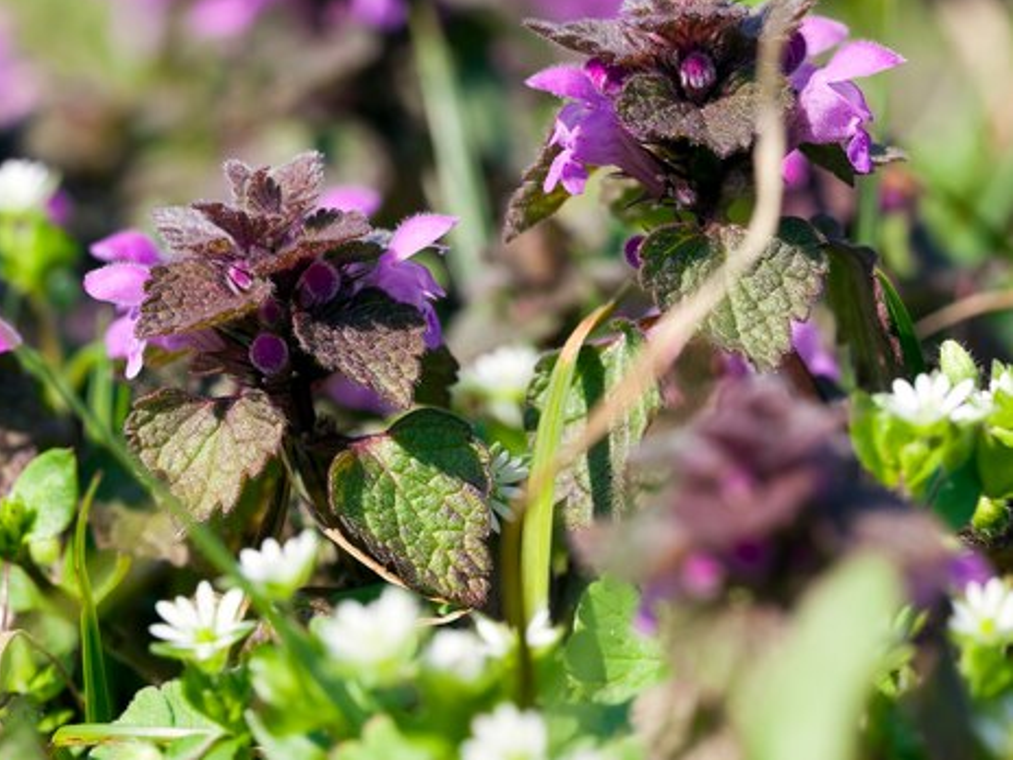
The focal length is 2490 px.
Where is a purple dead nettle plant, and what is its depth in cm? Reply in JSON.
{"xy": [282, 363], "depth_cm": 19.4}
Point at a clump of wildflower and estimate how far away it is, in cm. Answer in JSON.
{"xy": [693, 88], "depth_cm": 19.3}
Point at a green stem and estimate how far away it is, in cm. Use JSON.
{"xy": [450, 149], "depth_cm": 30.6}
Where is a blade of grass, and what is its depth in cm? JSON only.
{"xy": [162, 499], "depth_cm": 18.5}
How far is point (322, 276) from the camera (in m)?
0.193
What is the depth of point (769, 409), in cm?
15.8
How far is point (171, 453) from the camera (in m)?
0.192
